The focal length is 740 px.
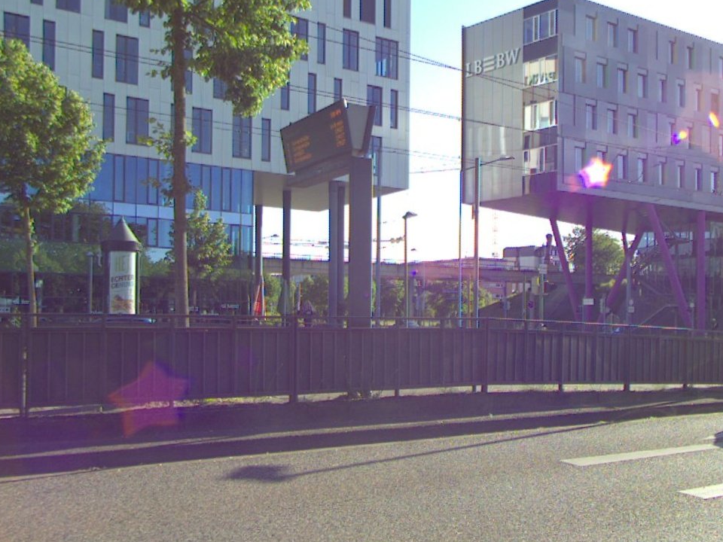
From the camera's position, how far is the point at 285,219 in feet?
182

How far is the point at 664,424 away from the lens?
943cm

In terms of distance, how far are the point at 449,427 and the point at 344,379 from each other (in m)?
1.33

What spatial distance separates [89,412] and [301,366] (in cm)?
242

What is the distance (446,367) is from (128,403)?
410 centimetres

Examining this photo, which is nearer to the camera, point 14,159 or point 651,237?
point 14,159

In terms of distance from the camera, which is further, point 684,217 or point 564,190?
point 684,217

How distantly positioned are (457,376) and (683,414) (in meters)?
3.24

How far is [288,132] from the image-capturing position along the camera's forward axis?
1029 cm

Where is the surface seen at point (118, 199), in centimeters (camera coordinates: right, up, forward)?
(-1440, 410, 4363)

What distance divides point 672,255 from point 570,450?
77.1 meters

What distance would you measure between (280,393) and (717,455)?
15.0 ft

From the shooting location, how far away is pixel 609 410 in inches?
398

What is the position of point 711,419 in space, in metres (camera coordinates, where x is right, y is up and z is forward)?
(4.62, -1.89, 9.90)

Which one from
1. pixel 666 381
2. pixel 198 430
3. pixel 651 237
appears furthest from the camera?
pixel 651 237

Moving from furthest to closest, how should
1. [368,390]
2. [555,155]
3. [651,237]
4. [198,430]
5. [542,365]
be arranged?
[651,237]
[555,155]
[542,365]
[368,390]
[198,430]

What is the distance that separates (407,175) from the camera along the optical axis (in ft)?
180

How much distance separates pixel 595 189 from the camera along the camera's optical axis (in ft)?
216

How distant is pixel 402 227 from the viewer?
2446cm

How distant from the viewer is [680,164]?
72.4m

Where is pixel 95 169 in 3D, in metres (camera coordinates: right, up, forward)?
(-6.43, 2.33, 17.78)

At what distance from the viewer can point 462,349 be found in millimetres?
9703

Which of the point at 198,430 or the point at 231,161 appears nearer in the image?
the point at 198,430
